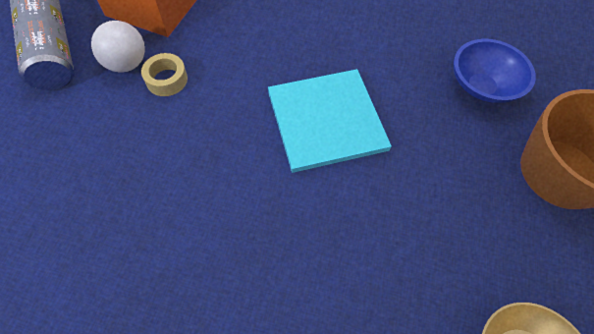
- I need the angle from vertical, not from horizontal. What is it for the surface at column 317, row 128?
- 90°
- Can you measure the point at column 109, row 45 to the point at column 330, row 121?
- 25.2 centimeters
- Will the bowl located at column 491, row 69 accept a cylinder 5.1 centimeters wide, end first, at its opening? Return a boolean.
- true
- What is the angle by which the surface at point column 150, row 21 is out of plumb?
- 0°
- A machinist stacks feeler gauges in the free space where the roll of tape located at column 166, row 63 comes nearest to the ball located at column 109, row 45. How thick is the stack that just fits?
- 0.6 centimeters
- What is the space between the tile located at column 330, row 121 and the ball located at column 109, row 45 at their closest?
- 14.9 centimeters
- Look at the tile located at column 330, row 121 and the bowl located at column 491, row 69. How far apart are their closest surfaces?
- 9.6 centimeters
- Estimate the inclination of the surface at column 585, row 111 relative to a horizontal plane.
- 78°
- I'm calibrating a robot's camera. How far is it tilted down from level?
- 63°
